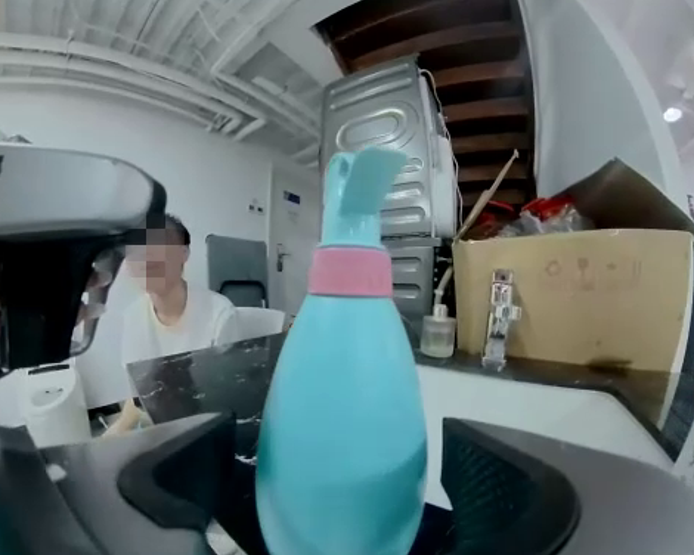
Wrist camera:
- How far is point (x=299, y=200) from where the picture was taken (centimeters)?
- The camera is 286.7 centimeters from point (x=299, y=200).
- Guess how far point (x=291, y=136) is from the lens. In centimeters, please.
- Somewhere near 265.5 centimeters.
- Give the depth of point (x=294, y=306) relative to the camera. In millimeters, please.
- It's 2768 millimeters away.
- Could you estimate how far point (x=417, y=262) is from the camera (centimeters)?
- Its depth is about 75.8 centimeters.
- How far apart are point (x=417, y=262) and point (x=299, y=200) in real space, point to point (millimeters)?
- Somewhere around 2475 millimeters.
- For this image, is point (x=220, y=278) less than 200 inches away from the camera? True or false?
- true
